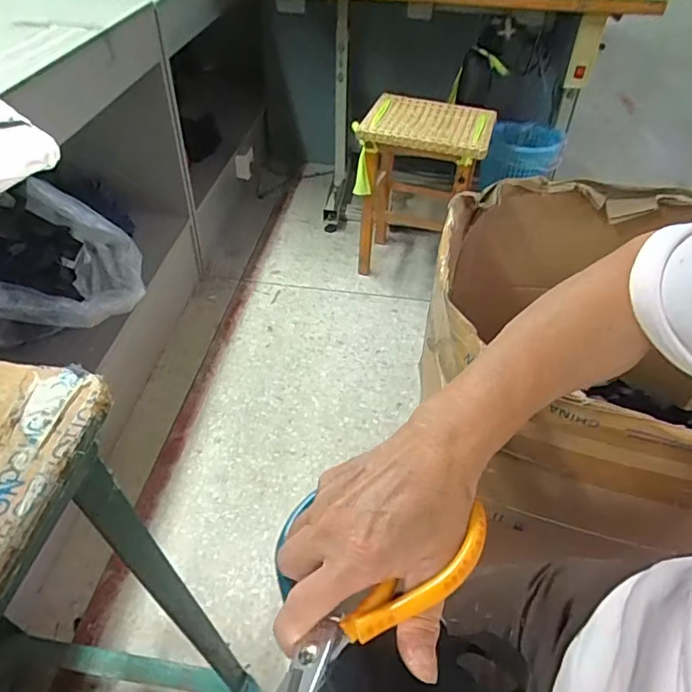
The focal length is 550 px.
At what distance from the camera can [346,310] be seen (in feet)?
5.472

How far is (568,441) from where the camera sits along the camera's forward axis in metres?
0.635

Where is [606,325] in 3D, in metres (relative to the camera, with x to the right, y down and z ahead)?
(0.161, -0.012, 0.337)

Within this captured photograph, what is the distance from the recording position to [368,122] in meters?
1.434

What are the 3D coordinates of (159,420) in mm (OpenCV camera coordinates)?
(-445, 178, 1306)

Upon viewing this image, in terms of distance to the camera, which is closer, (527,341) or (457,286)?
(527,341)

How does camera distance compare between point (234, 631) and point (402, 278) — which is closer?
point (234, 631)

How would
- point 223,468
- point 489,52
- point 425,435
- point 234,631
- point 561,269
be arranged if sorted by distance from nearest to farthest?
point 425,435, point 234,631, point 561,269, point 223,468, point 489,52

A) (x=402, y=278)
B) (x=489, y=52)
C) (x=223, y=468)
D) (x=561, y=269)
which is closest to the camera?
(x=561, y=269)

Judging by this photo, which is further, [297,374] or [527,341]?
[297,374]

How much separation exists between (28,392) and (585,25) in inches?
63.20

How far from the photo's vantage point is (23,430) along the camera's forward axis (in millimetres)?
348

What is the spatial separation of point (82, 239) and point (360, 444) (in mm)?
759

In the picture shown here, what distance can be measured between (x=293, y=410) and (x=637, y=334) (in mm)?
1096

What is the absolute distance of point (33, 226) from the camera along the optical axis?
1040 millimetres

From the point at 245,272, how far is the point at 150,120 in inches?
21.23

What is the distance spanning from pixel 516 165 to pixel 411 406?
0.895m

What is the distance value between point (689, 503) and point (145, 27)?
1399 mm

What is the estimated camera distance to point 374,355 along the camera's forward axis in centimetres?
153.5

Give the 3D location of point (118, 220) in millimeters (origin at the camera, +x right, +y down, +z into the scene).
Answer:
(-664, -367, 1595)

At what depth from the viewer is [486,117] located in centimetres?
143.6

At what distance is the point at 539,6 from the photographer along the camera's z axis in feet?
4.444

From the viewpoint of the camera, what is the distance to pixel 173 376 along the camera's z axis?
1474mm
